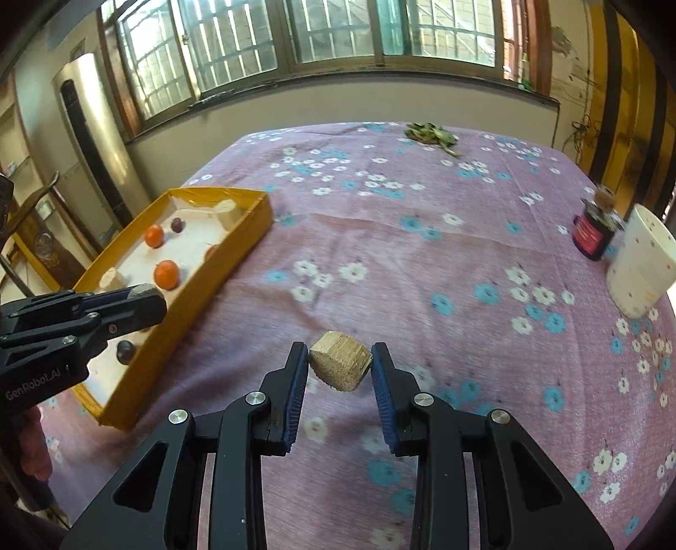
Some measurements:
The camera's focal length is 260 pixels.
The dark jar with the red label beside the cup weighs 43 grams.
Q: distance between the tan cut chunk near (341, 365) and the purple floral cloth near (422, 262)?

About 165 millimeters

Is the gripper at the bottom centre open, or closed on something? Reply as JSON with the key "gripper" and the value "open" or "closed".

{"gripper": "closed"}

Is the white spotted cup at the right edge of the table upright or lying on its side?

The white spotted cup is standing upright.

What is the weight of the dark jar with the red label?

The dark jar with the red label weighs 43 grams.

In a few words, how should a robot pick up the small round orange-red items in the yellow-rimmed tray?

Grip gently to avoid crushing them.

